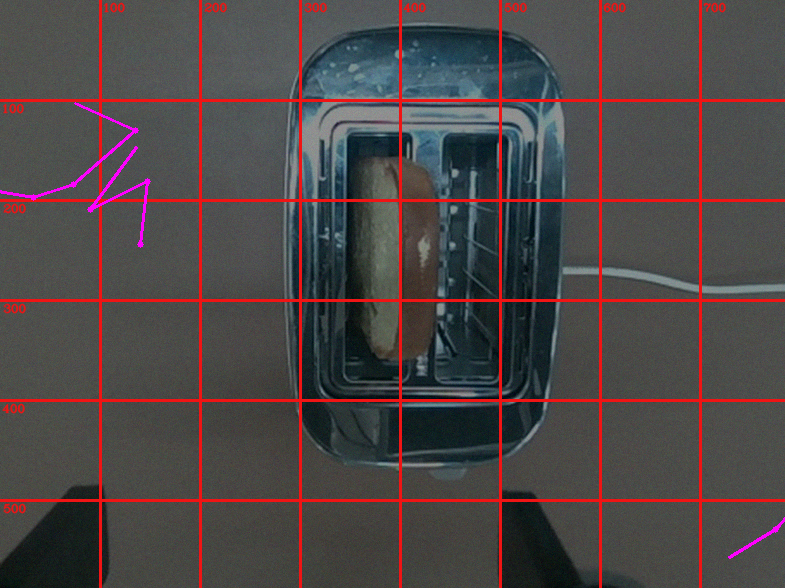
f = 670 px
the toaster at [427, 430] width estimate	15.3 centimetres
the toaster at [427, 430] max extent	24.5 centimetres
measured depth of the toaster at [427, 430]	38.1 centimetres
